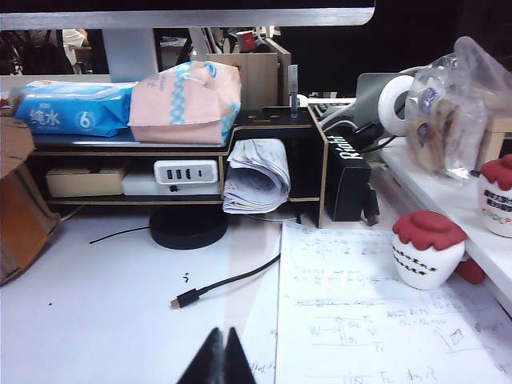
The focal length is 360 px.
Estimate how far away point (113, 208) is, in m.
0.53
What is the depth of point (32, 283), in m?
0.38
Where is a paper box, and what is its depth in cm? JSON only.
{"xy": [93, 178], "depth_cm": 45.8}
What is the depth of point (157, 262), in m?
0.41
